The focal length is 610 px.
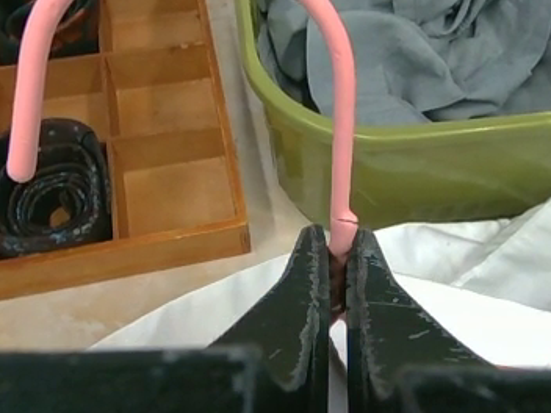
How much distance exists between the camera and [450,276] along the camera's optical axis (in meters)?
0.389

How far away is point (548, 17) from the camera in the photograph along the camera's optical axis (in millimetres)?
441

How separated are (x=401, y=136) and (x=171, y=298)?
0.726ft

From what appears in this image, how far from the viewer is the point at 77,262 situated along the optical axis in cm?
42.5

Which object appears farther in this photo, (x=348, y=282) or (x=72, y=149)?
(x=72, y=149)

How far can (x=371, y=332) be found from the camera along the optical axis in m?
0.085

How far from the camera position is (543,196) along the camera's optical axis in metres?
0.408

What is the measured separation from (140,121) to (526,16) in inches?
12.88

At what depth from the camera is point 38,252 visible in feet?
1.353

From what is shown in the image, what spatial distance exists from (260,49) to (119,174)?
14.1 cm

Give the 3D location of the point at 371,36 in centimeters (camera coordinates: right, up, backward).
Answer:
(6.9, 12.2, -42.9)

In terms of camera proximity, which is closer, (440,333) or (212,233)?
(440,333)

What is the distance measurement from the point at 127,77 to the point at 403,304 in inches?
18.52

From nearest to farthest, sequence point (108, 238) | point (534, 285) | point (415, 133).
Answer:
point (415, 133)
point (534, 285)
point (108, 238)

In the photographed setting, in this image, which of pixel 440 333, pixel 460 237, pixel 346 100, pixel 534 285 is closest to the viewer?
pixel 440 333

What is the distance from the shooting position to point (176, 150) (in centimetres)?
48.6

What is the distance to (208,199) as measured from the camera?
19.07 inches

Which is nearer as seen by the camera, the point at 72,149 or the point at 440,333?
the point at 440,333

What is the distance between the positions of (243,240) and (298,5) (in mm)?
177

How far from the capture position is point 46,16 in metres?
0.100

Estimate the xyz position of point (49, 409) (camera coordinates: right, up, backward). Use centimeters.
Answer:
(-1.2, -1.1, -3.5)

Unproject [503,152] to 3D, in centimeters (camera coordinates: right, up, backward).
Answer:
(13.4, 3.2, -34.8)
